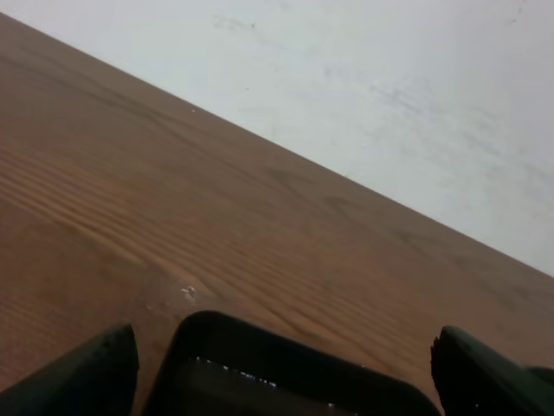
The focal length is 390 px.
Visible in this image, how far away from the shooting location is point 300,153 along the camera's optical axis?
1.973 ft

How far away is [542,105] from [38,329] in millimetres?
624

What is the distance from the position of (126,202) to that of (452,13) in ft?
1.49

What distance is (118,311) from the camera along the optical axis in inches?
10.63

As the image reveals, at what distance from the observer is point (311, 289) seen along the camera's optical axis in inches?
14.56

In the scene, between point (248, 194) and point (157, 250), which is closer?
point (157, 250)

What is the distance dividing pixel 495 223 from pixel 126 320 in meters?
0.57

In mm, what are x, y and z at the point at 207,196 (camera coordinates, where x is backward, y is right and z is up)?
(-419, -74, 13)

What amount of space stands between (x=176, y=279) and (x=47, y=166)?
0.17 m

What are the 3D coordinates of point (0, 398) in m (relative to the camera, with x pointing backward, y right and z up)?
(-0.065, -0.046, -0.032)

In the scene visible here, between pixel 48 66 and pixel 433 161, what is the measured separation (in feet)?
1.79

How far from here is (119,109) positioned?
1.598ft

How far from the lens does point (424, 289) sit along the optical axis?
45.1 centimetres

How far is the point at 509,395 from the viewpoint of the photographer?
7.1 cm

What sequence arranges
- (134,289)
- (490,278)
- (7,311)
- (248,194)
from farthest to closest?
(490,278)
(248,194)
(134,289)
(7,311)

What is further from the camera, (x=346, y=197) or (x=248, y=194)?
(x=346, y=197)

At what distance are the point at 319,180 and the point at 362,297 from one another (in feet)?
0.71

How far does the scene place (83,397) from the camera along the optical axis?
0.260 ft

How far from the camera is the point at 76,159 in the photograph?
1.244ft

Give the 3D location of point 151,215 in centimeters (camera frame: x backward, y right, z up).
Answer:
(-36.0, -11.5, -0.7)

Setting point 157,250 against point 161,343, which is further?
point 157,250

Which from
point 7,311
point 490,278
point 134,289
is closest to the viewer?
point 7,311

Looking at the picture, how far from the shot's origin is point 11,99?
41.2 cm
